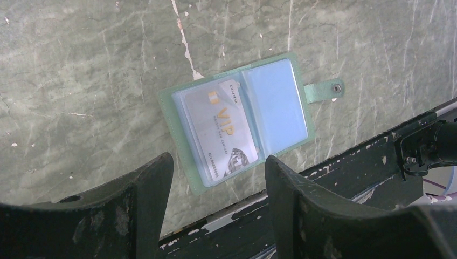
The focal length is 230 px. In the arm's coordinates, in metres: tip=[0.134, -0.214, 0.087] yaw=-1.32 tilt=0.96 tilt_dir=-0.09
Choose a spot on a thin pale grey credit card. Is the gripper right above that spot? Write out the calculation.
Thin pale grey credit card: at (217, 120)
Where the gripper would land: (185, 148)
Offset right in the picture ≈ 0.026 m
Offset up in the picture ≈ 0.026 m
Picture right, in the arm's axes = (cos(yaw), sin(yaw)) = (cos(-1.32), sin(-1.32)) = (0.248, -0.969)
Picture up, in the arm's axes = (-sin(yaw), cos(yaw)) = (0.969, 0.248)
Move = offset right · picture right + offset up · picture up = 0.026 · (0.248, -0.969) + 0.026 · (0.969, 0.248) = (0.032, -0.019) m
Goal = tip + move = (0.134, -0.214) + (0.032, -0.019) = (0.166, -0.233) m
Length of the move = √(0.032² + (-0.019)²) = 0.037 m
Lined up (within 0.02 m)? 0.037 ≥ 0.02, so no
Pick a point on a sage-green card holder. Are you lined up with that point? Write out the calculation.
Sage-green card holder: at (237, 113)
Where the gripper would land: (185, 148)
Offset right in the picture ≈ 0.047 m
Offset up in the picture ≈ 0.034 m
Picture right, in the arm's axes = (cos(yaw), sin(yaw)) = (cos(-1.32), sin(-1.32)) = (0.248, -0.969)
Picture up, in the arm's axes = (-sin(yaw), cos(yaw)) = (0.969, 0.248)
Move = offset right · picture right + offset up · picture up = 0.047 · (0.248, -0.969) + 0.034 · (0.969, 0.248) = (0.045, -0.037) m
Goal = tip + move = (0.134, -0.214) + (0.045, -0.037) = (0.179, -0.251) m
Length of the move = √(0.045² + (-0.037)²) = 0.058 m
Lined up (within 0.02 m)? 0.058 ≥ 0.02, so no
